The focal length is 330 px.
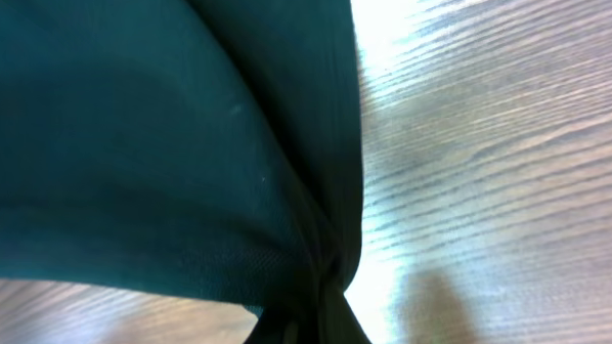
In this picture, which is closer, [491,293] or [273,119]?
[273,119]

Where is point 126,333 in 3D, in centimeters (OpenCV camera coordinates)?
(-19.8, 17.8, 36.5)

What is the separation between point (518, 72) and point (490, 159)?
60 mm

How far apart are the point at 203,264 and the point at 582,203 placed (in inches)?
11.53

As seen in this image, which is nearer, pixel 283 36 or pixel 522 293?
pixel 283 36

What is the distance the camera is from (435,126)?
23.6 centimetres

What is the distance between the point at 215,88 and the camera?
0.25m

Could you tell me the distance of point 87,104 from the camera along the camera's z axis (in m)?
0.27

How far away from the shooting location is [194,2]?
236 mm

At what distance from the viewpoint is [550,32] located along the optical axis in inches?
8.08

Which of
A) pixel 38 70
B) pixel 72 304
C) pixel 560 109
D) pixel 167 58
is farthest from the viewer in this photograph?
pixel 72 304

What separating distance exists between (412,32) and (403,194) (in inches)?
4.57

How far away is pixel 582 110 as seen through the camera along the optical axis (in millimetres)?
214

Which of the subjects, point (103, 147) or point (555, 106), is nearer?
point (555, 106)

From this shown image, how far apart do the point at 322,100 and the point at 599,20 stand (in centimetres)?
17.5

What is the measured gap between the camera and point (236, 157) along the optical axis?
0.25 m

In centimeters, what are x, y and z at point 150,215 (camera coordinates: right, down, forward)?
(-13.2, 3.7, 28.3)

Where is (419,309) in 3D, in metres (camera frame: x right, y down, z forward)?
(0.097, 0.118, 0.283)

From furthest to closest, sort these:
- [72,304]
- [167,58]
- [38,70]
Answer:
1. [72,304]
2. [38,70]
3. [167,58]

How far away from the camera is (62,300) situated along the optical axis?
37.0 cm

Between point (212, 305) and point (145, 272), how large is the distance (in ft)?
0.24

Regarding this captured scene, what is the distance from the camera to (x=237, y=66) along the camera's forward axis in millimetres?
241
